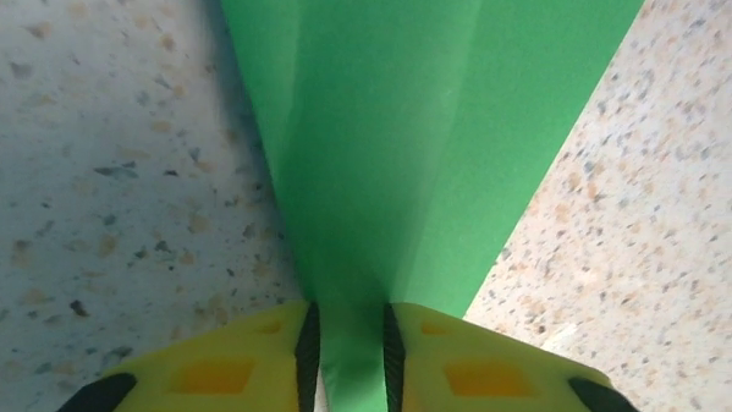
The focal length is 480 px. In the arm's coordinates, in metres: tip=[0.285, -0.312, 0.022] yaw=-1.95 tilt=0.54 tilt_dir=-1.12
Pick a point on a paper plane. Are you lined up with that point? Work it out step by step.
Paper plane: at (418, 78)
Where the gripper would land: (334, 306)
Error right in the image ≈ 0.019 m
Error up in the image ≈ 0.049 m
Image right, in the arm's axes = (cos(yaw), sin(yaw)) = (cos(-1.95), sin(-1.95)) = (-0.370, -0.929)
Image up, in the arm's axes = (-sin(yaw), cos(yaw)) = (0.929, -0.370)
Move = error right × image right + error up × image up = 0.019 × (-0.370, -0.929) + 0.049 × (0.929, -0.370) = (0.038, -0.036) m
New position = tip + move = (0.285, -0.312) + (0.038, -0.036) = (0.323, -0.348) m
Length of the move = √(0.038² + (-0.036)²) = 0.052 m
Lined up (within 0.02 m)? 0.052 ≥ 0.02, so no
